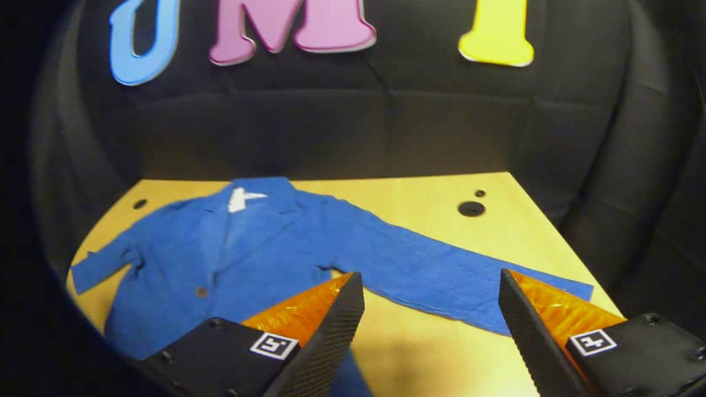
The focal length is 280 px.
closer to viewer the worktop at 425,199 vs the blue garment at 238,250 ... The blue garment
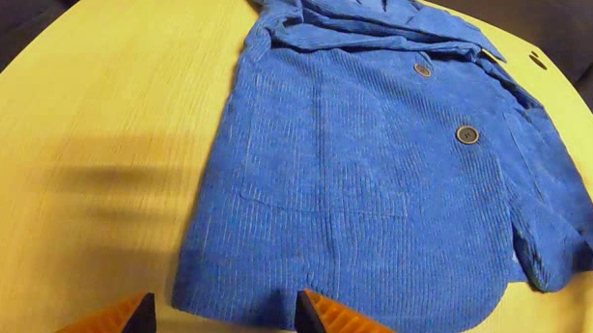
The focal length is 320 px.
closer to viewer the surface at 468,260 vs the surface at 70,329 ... The surface at 70,329
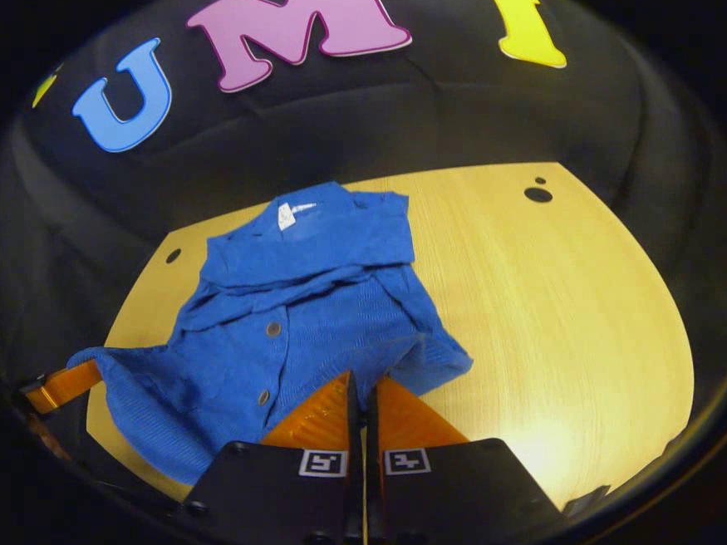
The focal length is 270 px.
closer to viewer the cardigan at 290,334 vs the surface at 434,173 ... The cardigan at 290,334
